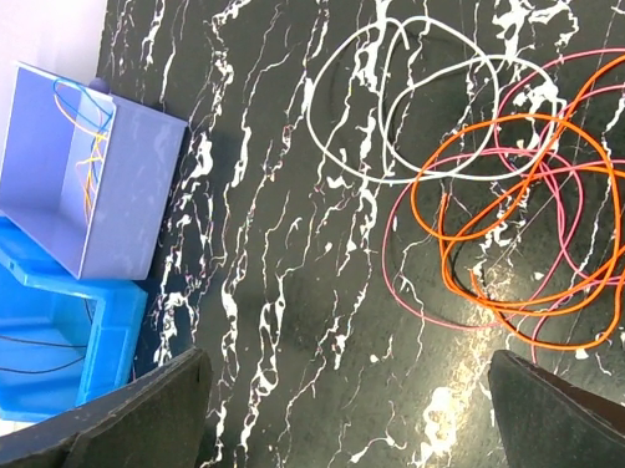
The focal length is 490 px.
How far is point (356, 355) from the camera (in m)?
0.354
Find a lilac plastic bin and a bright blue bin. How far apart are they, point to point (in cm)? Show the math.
Lilac plastic bin: at (110, 244), depth ≈ 45.8 cm
Bright blue bin: at (16, 271), depth ≈ 43.4 cm
Offset in the image plane ≈ 7.8 cm
Depth offset = 45.8 − 43.4 = 2.4 cm
Distance = √(offset in the image plane² + depth offset²) = √(7.8² + 2.4²) = 8.2 cm
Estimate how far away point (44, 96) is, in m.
0.553
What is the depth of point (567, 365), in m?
0.270
